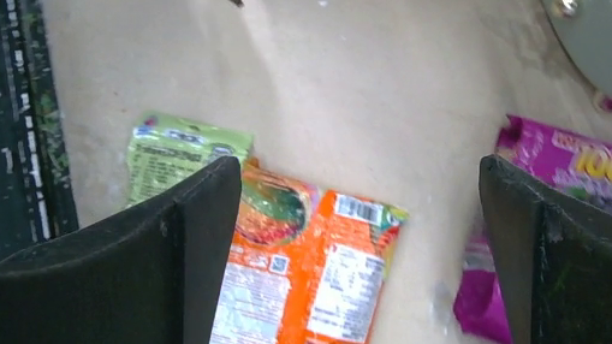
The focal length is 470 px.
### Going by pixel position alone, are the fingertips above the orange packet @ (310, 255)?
Yes.

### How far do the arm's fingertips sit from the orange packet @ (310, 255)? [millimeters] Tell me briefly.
Something like 203 millimeters.

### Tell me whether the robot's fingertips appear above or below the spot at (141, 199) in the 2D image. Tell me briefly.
In the 2D image, the robot's fingertips are above the spot at (141, 199).

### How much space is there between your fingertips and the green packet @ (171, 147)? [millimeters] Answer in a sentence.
I'd put it at 261 millimeters.

